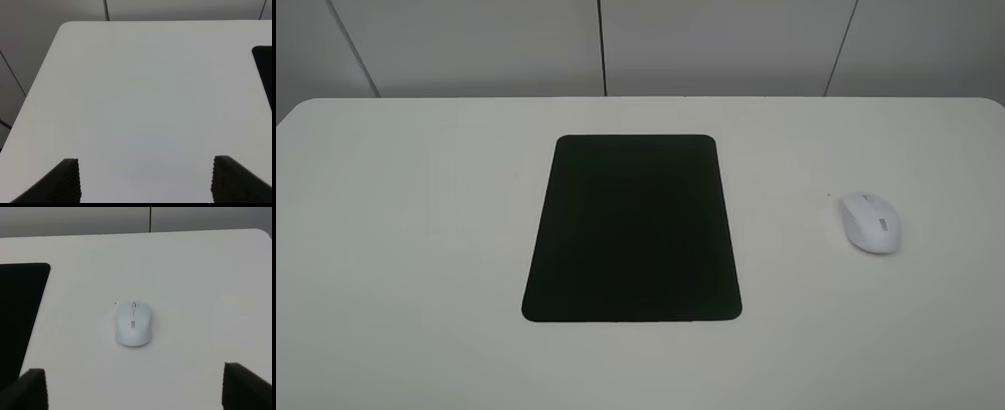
Looking through the camera, the mouse near x=133, y=323 is about 462 millimetres away.
The mouse near x=133, y=323 lies to the gripper's right.
